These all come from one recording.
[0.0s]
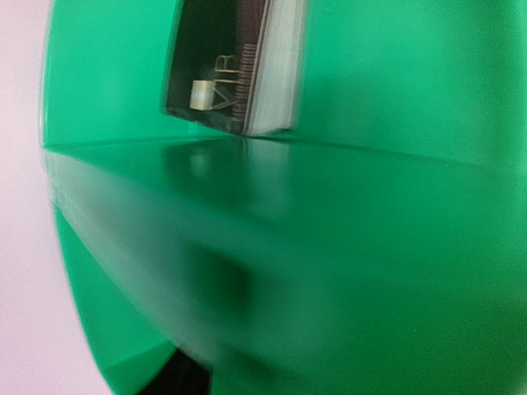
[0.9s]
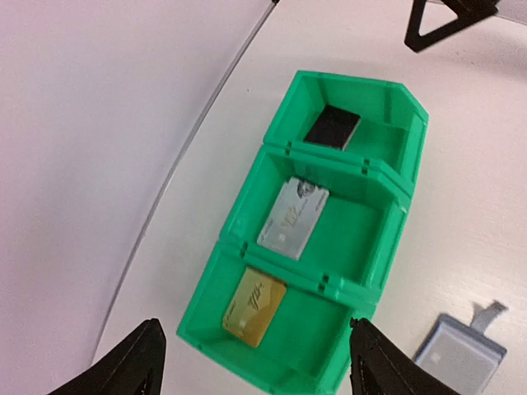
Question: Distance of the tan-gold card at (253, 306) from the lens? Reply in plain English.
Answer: 329 millimetres.

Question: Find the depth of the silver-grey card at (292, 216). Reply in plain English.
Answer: Roughly 335 millimetres from the viewpoint.

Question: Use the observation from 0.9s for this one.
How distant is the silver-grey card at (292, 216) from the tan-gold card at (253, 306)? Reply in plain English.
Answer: Just about 121 millimetres.

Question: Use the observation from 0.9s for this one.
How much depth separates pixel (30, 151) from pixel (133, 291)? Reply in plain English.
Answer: The gap is 148 millimetres.

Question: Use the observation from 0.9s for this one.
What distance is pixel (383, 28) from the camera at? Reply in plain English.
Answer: Close to 424 millimetres.

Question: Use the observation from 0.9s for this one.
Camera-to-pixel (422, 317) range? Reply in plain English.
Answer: Approximately 257 millimetres.

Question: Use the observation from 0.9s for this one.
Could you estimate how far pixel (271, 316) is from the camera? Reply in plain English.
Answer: 317 millimetres, roughly.

